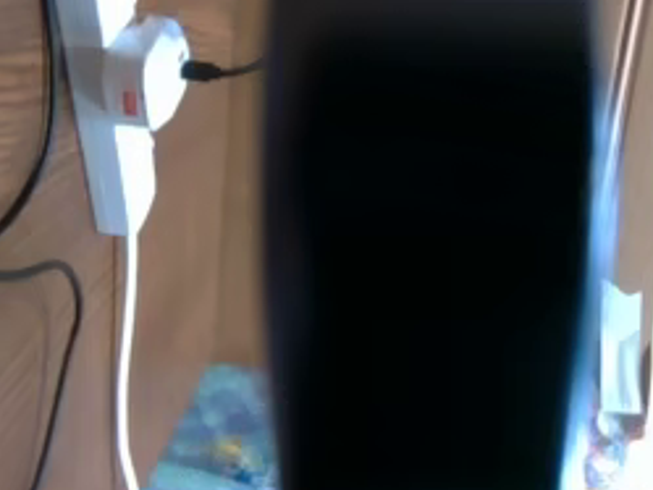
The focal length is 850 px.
**Question:** Tell me the distance between the camera and the surface at (x=163, y=404). I need it in mm. Digits only.
**Answer:** 820

**Question:** Work out whether the surface at (x=187, y=433) or the surface at (x=85, y=6) is the more distant one.
**Answer:** surface at (x=187, y=433)

**Question:** How do the surface at (x=11, y=307) and the surface at (x=646, y=438) compare, which is closer to the camera?
**Answer:** surface at (x=11, y=307)

**Question:** If I'm looking through this camera, how far away is the surface at (x=237, y=58)? I need it in mm. Digits only.
**Answer:** 954

**Question:** Work out how far the surface at (x=161, y=391) is from the camera's viewpoint. I need it in mm. Digits only.
**Answer:** 803

**Question:** Measure the surface at (x=646, y=438) to the surface at (x=11, y=307), straight line. I need it in mm. Digits only.
**Answer:** 873

